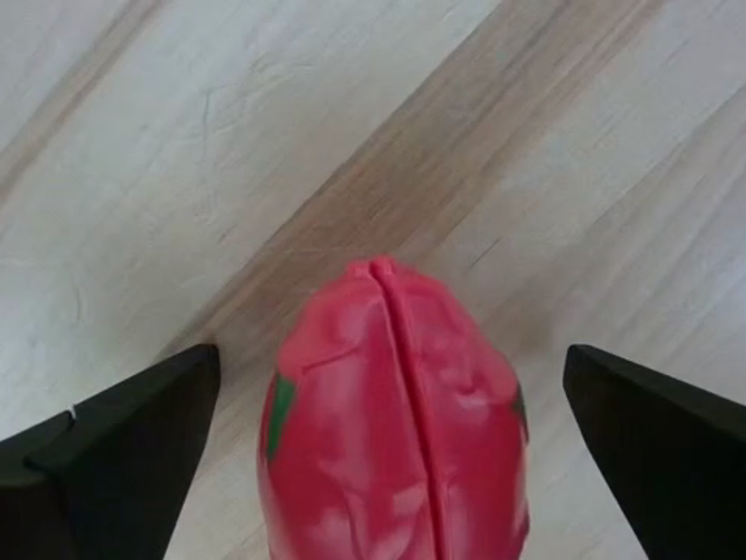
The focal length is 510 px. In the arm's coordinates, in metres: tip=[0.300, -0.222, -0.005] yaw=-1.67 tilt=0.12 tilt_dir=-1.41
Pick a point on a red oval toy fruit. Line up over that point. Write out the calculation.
Red oval toy fruit: pixel (390, 453)
Spot straight below the gripper: (394, 373)
Gap right in the image ≈ -0.008 m
Gap up in the image ≈ 0.007 m (measured parallel to the ground, though from here the point appears below the landing spot)
Image right, in the arm's axes = (cos(yaw), sin(yaw)) = (cos(-1.67), sin(-1.67)) = (-0.099, -0.995)
Image up, in the arm's axes = (-sin(yaw), cos(yaw)) = (0.995, -0.099)
Move = gap right × image right + gap up × image up = -0.008 × (-0.099, -0.995) + 0.007 × (0.995, -0.099) = (0.008, 0.007) m
Goal = tip + move = (0.300, -0.222) + (0.008, 0.007) = (0.308, -0.215) m
Length of the move = √(0.008² + 0.007²) = 0.011 m
Lined up already (within 0.02 m)? 0.011 < 0.02, so yes
